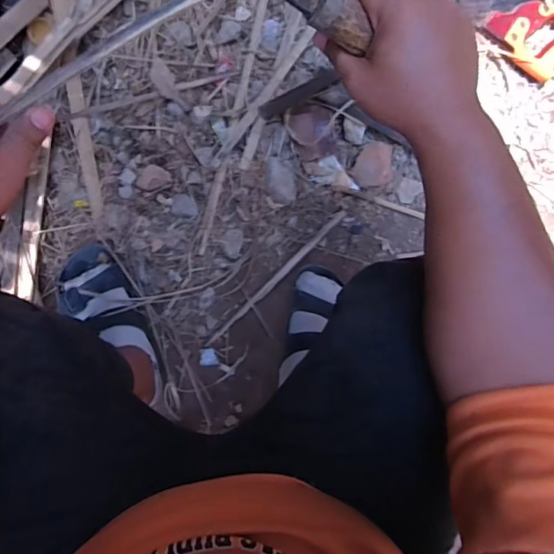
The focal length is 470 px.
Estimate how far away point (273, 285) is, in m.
0.781
